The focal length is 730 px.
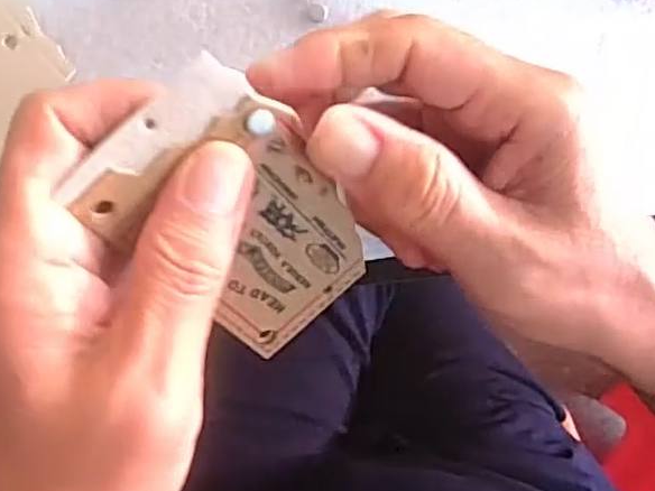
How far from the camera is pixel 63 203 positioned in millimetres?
175

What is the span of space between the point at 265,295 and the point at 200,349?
0.132 feet

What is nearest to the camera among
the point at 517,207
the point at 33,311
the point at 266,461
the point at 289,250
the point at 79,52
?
the point at 33,311

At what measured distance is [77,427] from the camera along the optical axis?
0.17 m

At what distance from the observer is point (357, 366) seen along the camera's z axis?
0.45 m

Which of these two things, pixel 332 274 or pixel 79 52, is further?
pixel 79 52

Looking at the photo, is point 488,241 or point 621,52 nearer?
point 488,241

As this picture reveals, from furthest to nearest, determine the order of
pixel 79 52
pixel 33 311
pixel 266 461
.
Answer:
pixel 266 461 → pixel 79 52 → pixel 33 311

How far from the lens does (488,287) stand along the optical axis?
0.19 metres

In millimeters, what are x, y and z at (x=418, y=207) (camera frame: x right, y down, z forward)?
(23, -9, 179)

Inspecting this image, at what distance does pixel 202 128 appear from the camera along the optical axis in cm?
18.0

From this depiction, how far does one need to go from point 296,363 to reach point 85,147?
0.870 feet

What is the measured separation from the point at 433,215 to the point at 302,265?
0.162 ft

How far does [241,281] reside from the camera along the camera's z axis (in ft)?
0.69

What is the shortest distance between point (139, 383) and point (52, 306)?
0.03 meters

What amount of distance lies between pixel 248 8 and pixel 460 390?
0.27 metres

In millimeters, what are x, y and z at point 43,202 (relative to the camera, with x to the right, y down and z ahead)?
(-66, -10, 171)

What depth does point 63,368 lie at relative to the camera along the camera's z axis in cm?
16.8

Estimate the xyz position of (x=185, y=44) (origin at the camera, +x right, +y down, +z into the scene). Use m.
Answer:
(-0.051, -0.073, 0.259)

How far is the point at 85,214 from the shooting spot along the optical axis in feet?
0.59

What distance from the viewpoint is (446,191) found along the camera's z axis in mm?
179

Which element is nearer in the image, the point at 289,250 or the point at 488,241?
the point at 488,241

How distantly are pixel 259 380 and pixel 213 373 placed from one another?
0.093 feet
